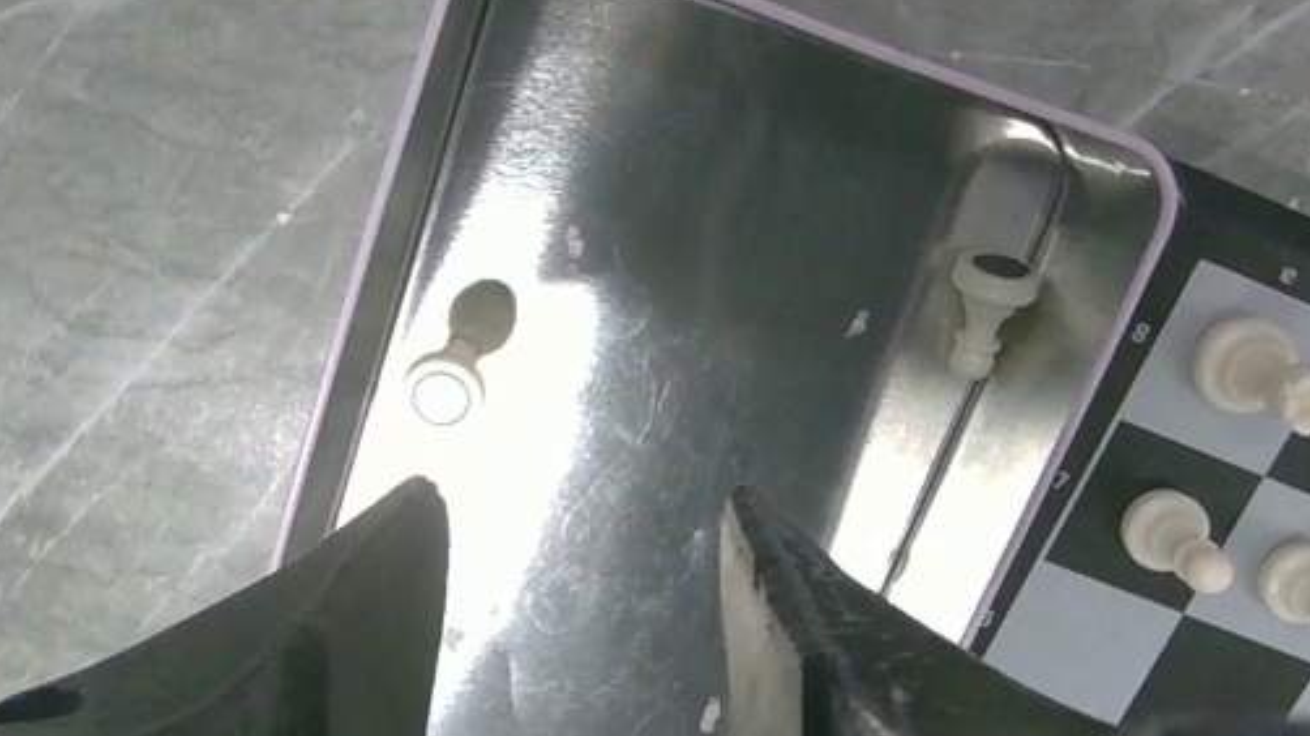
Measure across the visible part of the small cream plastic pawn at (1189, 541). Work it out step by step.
True size ≈ 2.1 cm
Opposite edges: (1126, 512), (1230, 561)
Size in pixels = sqrt((1230 - 1126)^2 + (561 - 512)^2) = 115 px
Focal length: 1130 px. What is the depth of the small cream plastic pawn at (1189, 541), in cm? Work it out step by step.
Distance = focal length * true size / size in pixels = 1130 * 2.1 / 115 = 20.6 cm
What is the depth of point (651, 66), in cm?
20.9
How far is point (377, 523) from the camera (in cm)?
12.2
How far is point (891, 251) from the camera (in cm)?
21.8
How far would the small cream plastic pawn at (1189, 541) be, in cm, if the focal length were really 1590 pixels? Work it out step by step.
Distance = focal length * true size / size in pixels = 1590 * 2.1 / 115 = 29.0 cm
